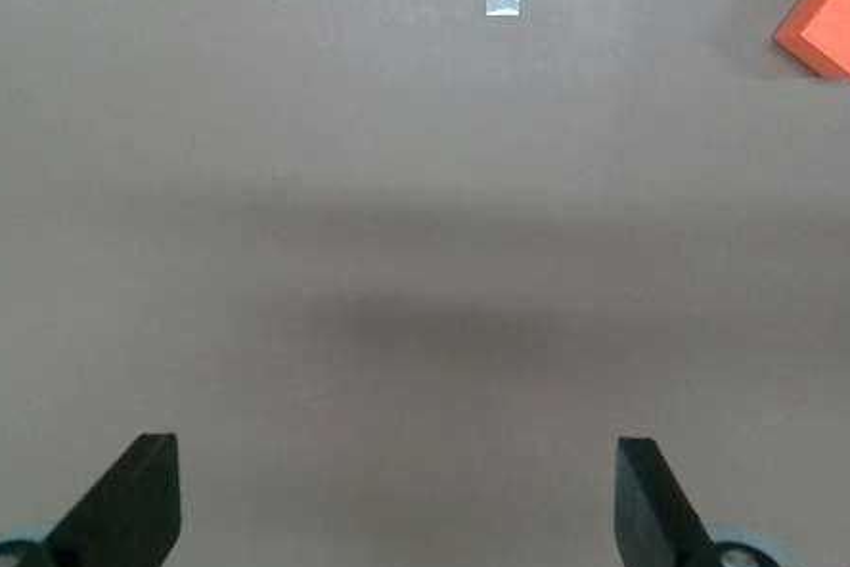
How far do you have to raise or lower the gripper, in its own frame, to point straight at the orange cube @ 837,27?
Go 12.9 centimetres up.
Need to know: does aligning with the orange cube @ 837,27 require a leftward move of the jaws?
no
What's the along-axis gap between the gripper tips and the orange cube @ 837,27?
Something like 32.9 centimetres.
